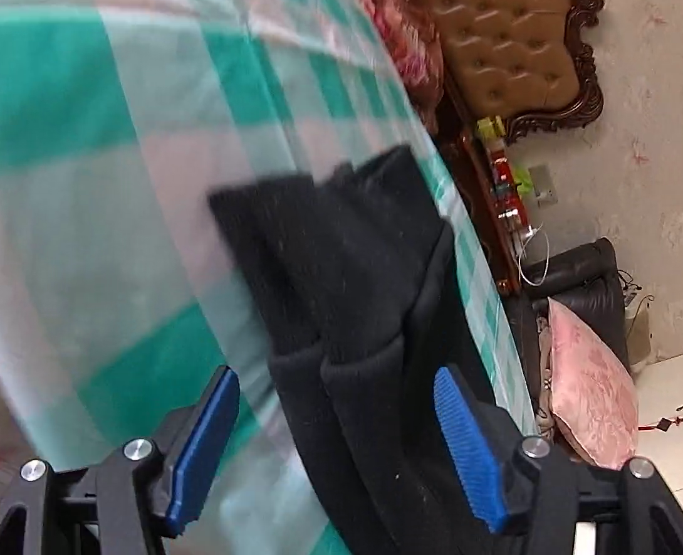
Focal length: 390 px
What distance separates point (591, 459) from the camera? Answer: Approx. 89.0 cm.
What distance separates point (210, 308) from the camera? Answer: Approx. 12.4 cm.
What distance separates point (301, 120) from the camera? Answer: Approx. 20.4 cm.
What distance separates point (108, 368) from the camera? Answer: Approx. 8.6 cm.
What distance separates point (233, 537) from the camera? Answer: Approx. 10.3 cm.
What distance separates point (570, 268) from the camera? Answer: Approx. 129.6 cm.
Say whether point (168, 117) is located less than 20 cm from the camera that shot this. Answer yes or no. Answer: Yes.
